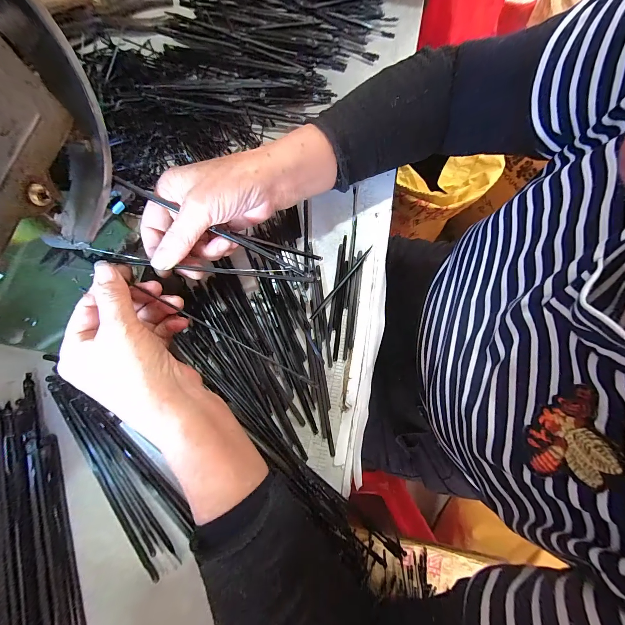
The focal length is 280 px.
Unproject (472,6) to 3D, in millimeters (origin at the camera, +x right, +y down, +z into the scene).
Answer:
(312, -598, 548)

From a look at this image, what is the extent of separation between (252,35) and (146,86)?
14.6 cm

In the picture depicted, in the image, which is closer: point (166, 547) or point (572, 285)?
point (572, 285)

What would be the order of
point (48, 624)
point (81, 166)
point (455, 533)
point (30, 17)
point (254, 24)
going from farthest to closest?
1. point (455, 533)
2. point (254, 24)
3. point (48, 624)
4. point (81, 166)
5. point (30, 17)

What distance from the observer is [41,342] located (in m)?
0.239

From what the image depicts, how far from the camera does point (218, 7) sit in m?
0.362

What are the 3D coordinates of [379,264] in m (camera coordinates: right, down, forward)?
(0.068, -0.048, 0.282)

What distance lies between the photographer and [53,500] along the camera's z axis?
0.223m

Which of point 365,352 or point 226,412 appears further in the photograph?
point 365,352

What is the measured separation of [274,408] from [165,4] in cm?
53.0

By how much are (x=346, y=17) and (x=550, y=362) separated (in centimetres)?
45.4

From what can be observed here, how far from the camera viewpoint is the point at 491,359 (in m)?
0.208

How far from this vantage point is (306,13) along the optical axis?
0.351m

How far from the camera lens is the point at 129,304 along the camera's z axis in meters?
0.194

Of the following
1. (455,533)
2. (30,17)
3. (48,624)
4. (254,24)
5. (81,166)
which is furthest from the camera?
(455,533)

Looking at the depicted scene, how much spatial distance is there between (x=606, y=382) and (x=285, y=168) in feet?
0.793

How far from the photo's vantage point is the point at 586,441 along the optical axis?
0.139 metres

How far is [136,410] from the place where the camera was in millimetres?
168

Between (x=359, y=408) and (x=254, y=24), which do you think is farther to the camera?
(x=254, y=24)

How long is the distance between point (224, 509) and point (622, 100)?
0.326m

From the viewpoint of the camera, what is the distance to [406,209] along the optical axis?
2.006ft

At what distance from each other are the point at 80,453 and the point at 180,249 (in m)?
0.197

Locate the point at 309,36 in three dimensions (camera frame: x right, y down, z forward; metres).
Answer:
(-0.004, -0.339, 0.345)
